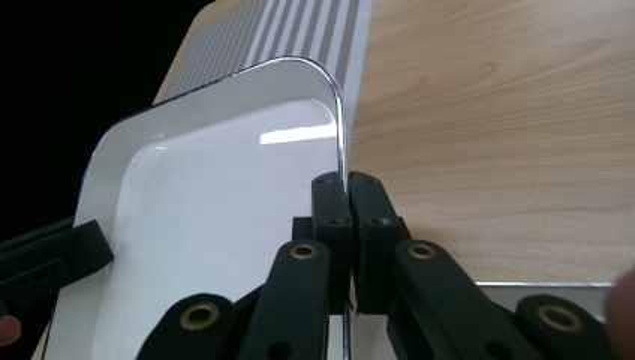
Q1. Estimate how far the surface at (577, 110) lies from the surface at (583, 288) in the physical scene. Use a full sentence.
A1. Measured point to point, the surface at (583, 288) and the surface at (577, 110) are 89 mm apart.

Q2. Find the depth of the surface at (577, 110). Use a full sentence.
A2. Along the camera's viewing axis, the surface at (577, 110) is 164 mm out.

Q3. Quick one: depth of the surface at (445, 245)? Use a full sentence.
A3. From where the picture was taken, the surface at (445, 245) is about 169 mm away.

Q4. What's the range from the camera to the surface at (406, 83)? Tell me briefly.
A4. The depth of the surface at (406, 83) is 230 mm.

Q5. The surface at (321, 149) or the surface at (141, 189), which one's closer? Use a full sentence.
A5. Comparing the surface at (141, 189) and the surface at (321, 149), the smaller distance from the camera belongs to the surface at (321, 149).

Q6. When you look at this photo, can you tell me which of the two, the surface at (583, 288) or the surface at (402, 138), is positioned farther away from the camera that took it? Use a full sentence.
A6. Given the surface at (583, 288) and the surface at (402, 138), the farther one from the lens is the surface at (402, 138).

